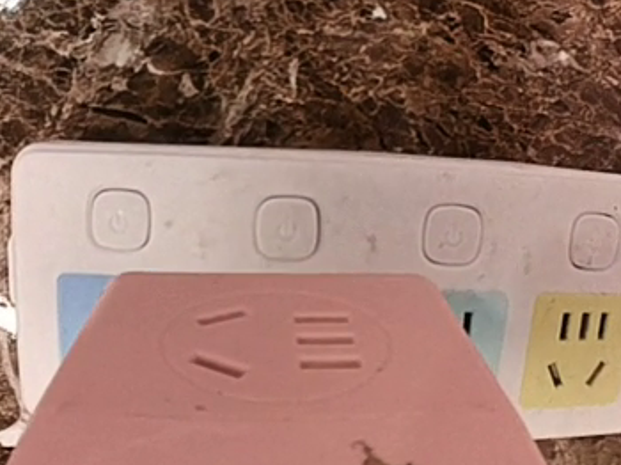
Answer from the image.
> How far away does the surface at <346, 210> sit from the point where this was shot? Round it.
It's about 15 cm away.
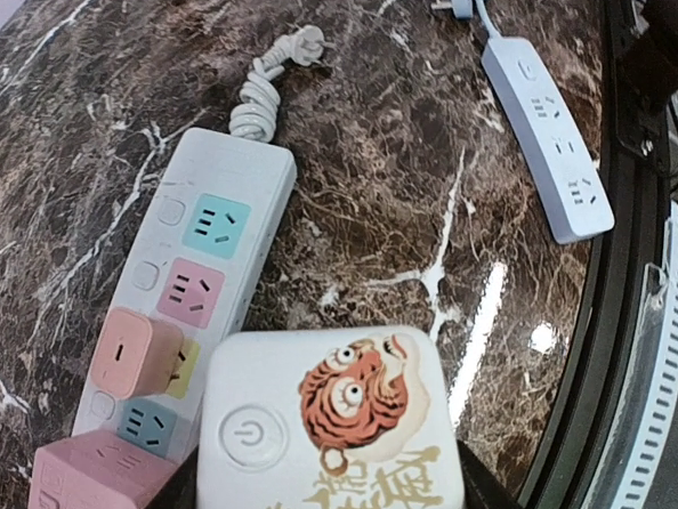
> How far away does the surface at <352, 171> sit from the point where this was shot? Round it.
It's about 26 cm away.
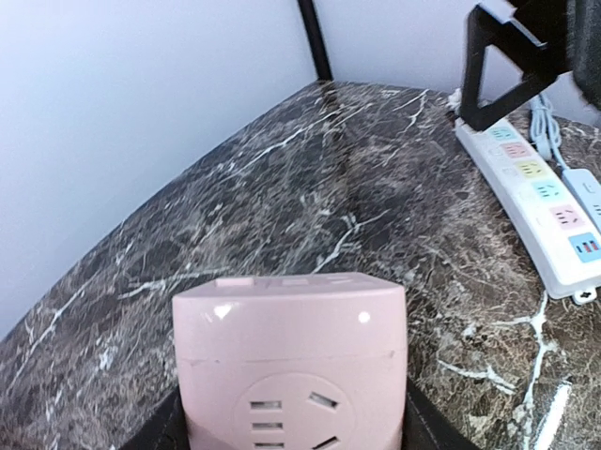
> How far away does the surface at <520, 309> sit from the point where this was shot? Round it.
It's about 23 cm away.
